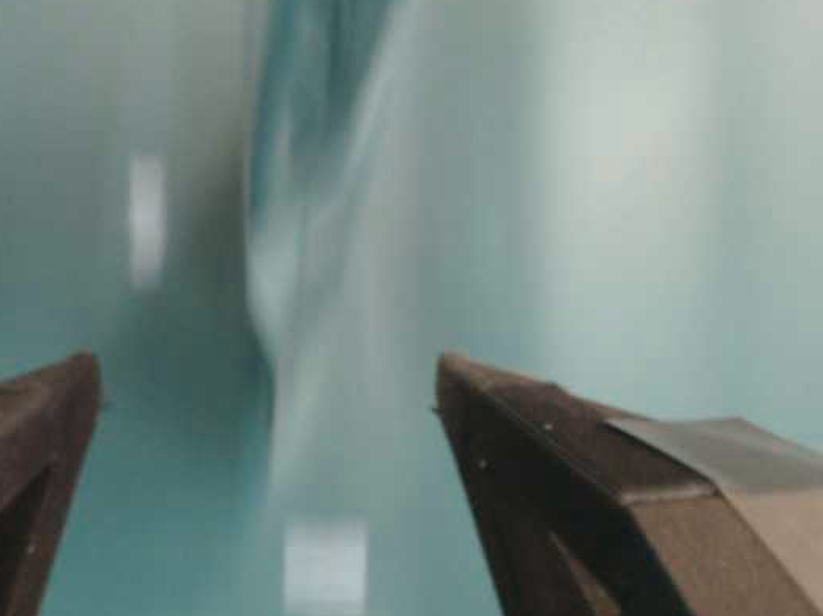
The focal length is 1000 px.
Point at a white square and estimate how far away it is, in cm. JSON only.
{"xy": [327, 571], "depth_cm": 22.2}
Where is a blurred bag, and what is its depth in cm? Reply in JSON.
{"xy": [319, 191], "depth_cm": 26.3}
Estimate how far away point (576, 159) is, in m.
0.267
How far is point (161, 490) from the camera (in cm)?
22.9
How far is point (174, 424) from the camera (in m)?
0.236
